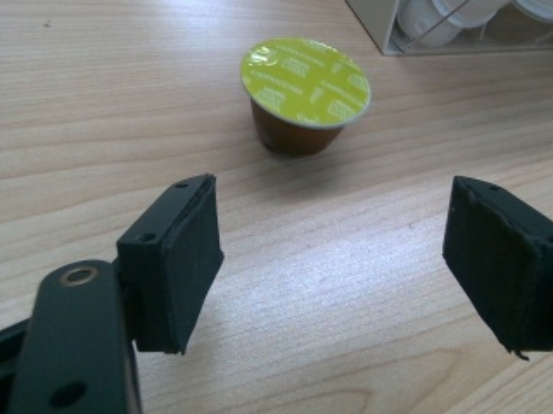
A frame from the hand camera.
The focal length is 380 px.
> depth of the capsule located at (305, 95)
~14.3 centimeters
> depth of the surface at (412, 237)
~16.0 centimeters
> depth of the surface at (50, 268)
~13.2 centimeters
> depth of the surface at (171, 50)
~20.1 centimeters
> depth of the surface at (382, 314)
~13.9 centimeters
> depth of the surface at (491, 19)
~21.4 centimeters
